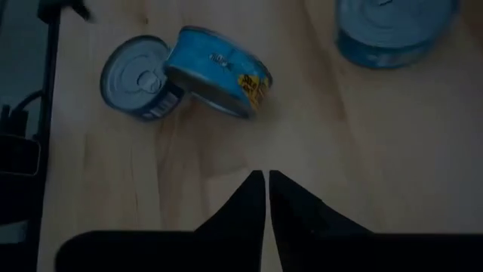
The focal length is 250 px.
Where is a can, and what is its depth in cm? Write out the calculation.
Pixel: (212, 68)
Edge pixels: (174, 47), (263, 96)
Size in pixels = sqrt((263 - 174)^2 + (96 - 47)^2) = 102 px
Actual size ≈ 7.3 cm
Depth = focal length * actual size / size in pixels = 250 * 7.3 / 102 = 17.9 cm
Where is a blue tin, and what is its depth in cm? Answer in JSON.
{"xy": [391, 29], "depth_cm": 19.0}
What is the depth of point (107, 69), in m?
0.256
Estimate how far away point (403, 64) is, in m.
0.201
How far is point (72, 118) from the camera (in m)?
0.299
